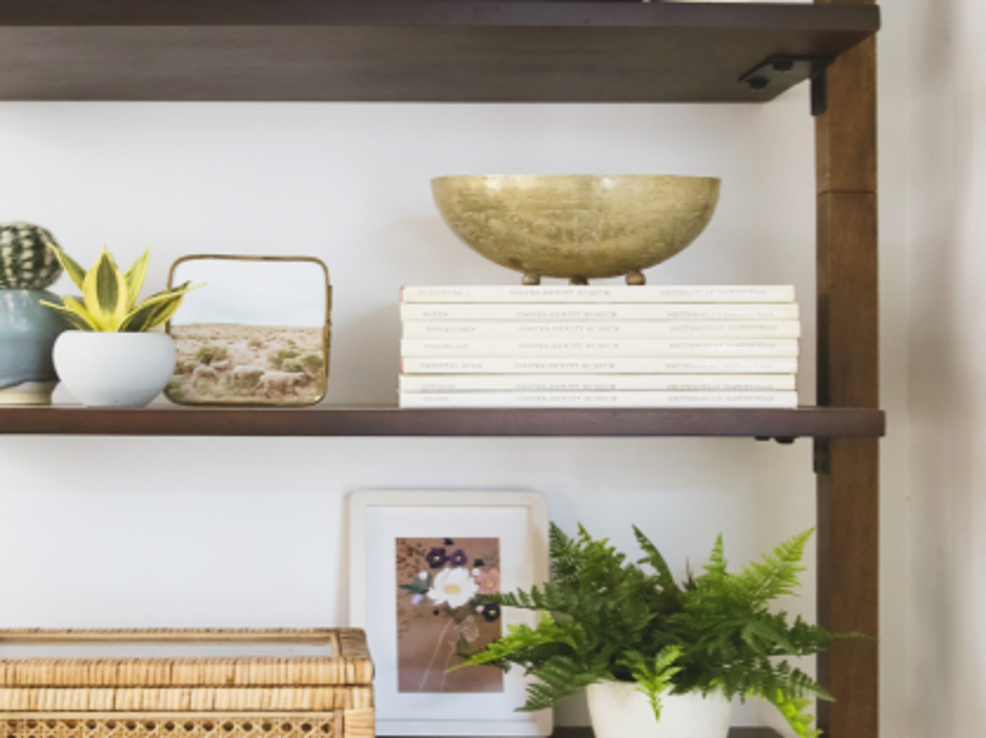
Please tell me the depth of the woven rattan box at (149, 715) as seen from the camera. Measure in meters.
1.46
Please tell me the depth of the rattan box lid as seen from the camera. Measure in meters.
1.47
Please tell me the depth of the framed photo of flowers as seen from the camera. Measure in meters.
1.65
Please tell me the depth of the spot at (442, 312) as seen from the camera. Measure in meters.
1.46
Please tell me the depth of the brass bowl at (576, 220) as seen from the camera. Measure in meters.
1.49
